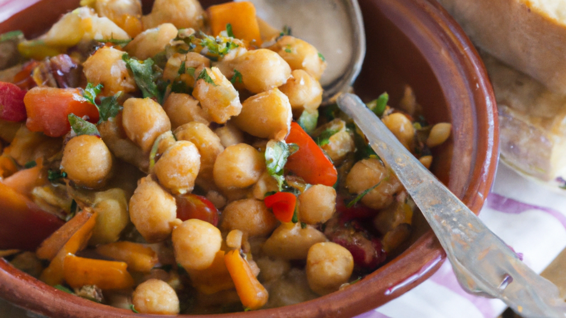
Jaw opening for the chickpea at <152, 210>? [cm]
0.9cm
how far is the carrot slice at <96, 273> from the diced vegetable at <67, 248> in real life
[cm]
0.8cm
Tell me the width of the red bell pepper piece at <56, 109> in the real world. [cm]
1.0cm
Checking: how far is the chickpea at <152, 210> from my camera right now?
A) 2.6cm
B) 11.5cm
C) 7.0cm
D) 4.3cm
B
Can u tell how long the diced vegetable at <67, 248> is
[cm]
1.7cm
Say the depth of the chopped parsley at <278, 159>.
A) 25.1cm
B) 52.2cm
C) 12.1cm
C
What would a ruler say the carrot slice at <96, 273> is, lengthwise? [cm]
1.3cm
What's the depth of the carrot slice at <96, 273> in this frame?
A) 42.1cm
B) 21.8cm
C) 5.8cm
D) 11.3cm
D
